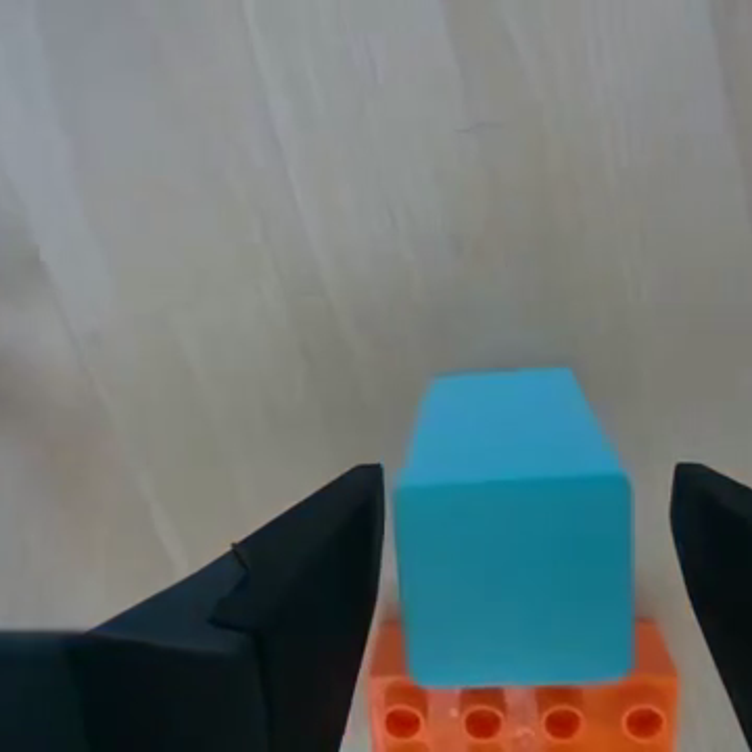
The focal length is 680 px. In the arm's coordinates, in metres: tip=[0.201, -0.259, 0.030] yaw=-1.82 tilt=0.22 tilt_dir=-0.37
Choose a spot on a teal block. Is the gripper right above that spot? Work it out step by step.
Teal block: at (512, 519)
Where the gripper would land: (519, 499)
Offset right in the image ~ -0.004 m
Offset up in the image ~ 0.002 m
Image right, in the arm's axes = (cos(yaw), sin(yaw)) = (cos(-1.82), sin(-1.82)) = (-0.247, -0.969)
Image up, in the arm's axes = (-sin(yaw), cos(yaw)) = (0.969, -0.247)
Move = offset right * image right + offset up * image up = -0.004 * (-0.247, -0.969) + 0.002 * (0.969, -0.247) = (0.003, 0.003) m
Goal = tip + move = (0.201, -0.259) + (0.003, 0.003) = (0.204, -0.256) m
Length of the move = sqrt(0.003**2 + 0.003**2) = 0.004 m
Lined up (within 0.02 m)? 0.004 < 0.02, so yes
